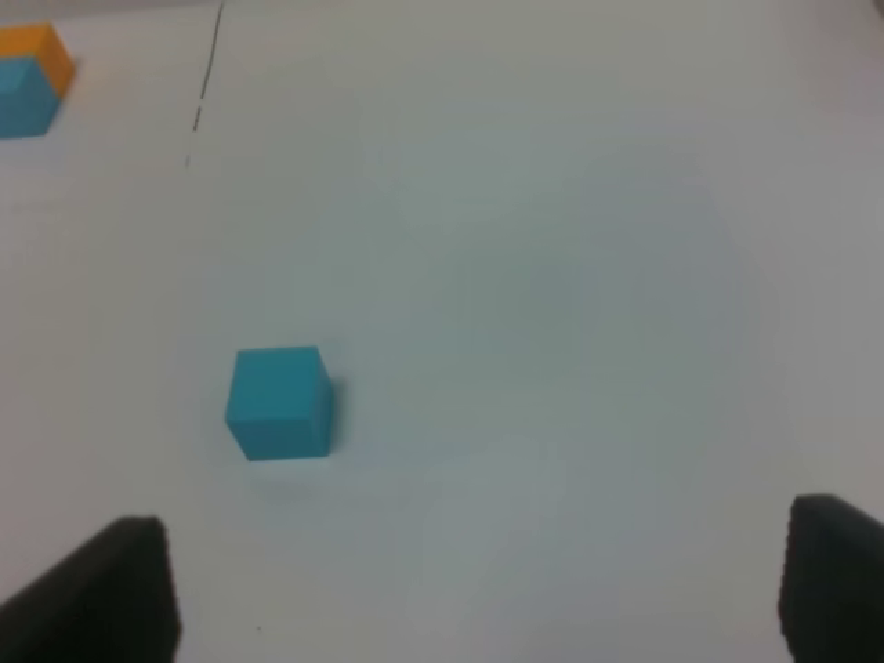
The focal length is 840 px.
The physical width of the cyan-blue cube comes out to 2 inches.
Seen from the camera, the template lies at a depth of 23 inches.
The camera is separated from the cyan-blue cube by 15 inches.
